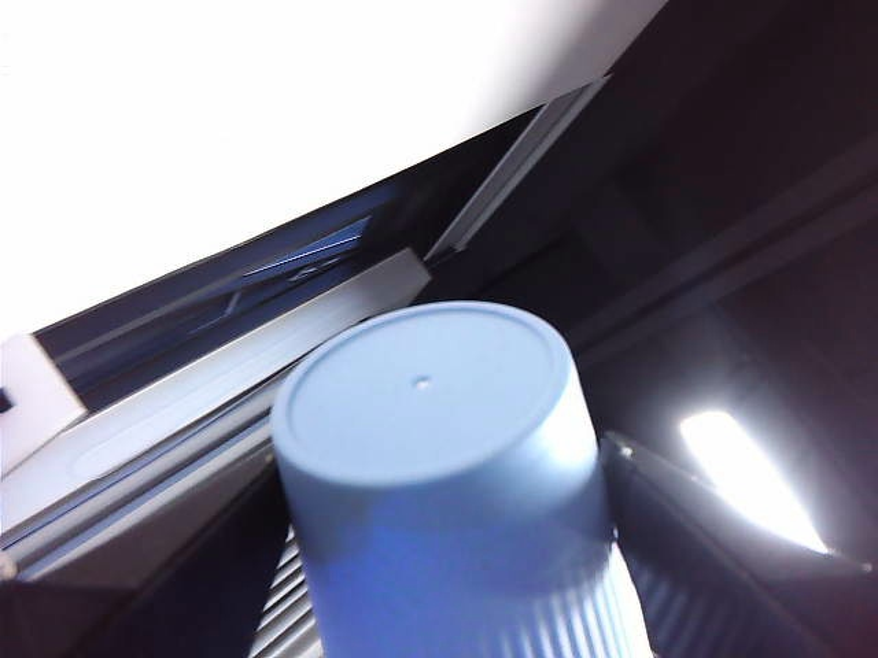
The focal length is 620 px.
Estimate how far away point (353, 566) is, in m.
0.098
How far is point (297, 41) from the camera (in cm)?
59.3
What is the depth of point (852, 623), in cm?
6.1
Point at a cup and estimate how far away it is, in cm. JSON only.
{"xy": [439, 453], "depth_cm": 9.5}
